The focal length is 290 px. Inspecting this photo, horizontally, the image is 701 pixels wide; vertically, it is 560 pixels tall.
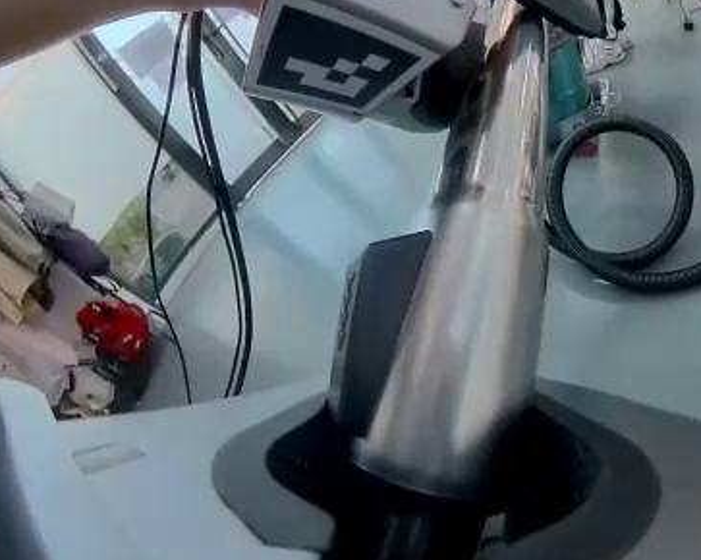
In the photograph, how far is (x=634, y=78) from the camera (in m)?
0.58

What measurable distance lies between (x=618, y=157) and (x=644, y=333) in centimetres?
51.3

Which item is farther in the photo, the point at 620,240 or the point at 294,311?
the point at 294,311

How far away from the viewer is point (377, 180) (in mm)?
1246

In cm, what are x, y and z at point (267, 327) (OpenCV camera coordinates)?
(-31.0, 17.7, 113.8)

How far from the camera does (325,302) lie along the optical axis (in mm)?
994

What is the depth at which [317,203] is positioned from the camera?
1.49m

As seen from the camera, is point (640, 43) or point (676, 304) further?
point (640, 43)

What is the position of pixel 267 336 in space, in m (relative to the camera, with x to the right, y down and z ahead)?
(-0.300, 0.206, 1.099)

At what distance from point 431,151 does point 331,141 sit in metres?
1.09

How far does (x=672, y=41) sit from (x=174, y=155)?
3.10 meters

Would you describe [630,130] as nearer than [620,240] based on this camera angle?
Yes

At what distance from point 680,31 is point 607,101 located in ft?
2.65

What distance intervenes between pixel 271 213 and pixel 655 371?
1882 mm

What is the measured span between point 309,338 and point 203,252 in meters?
1.72

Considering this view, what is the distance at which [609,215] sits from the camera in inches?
19.30

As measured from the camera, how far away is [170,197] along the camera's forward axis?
2112 mm

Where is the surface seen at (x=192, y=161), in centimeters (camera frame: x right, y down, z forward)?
(-124.8, -84.0, 211.4)

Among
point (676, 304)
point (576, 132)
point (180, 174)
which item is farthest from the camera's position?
point (180, 174)

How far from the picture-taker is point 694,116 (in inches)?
14.77

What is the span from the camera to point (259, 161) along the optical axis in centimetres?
241.7

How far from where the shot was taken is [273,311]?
1174 mm

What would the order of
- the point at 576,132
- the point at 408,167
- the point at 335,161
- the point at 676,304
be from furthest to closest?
the point at 335,161 > the point at 408,167 > the point at 576,132 > the point at 676,304
